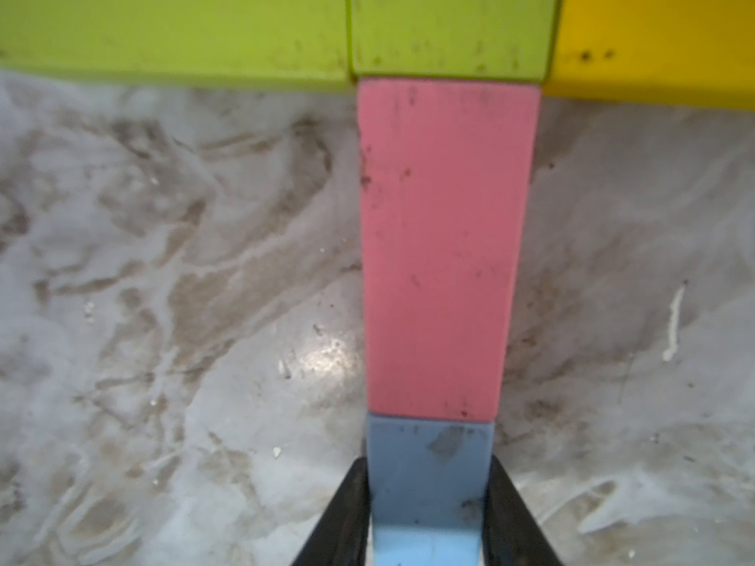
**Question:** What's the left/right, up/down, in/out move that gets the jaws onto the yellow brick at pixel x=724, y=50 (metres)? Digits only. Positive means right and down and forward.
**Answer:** [0.043, -0.096, -0.005]

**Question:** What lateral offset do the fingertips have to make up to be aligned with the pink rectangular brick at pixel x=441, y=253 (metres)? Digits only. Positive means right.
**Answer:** 0.002

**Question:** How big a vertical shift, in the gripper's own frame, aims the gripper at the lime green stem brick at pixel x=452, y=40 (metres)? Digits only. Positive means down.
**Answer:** -0.097

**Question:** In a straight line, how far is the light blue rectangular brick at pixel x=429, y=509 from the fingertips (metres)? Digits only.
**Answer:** 0.015

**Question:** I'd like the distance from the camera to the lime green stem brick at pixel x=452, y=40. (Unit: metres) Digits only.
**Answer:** 0.048

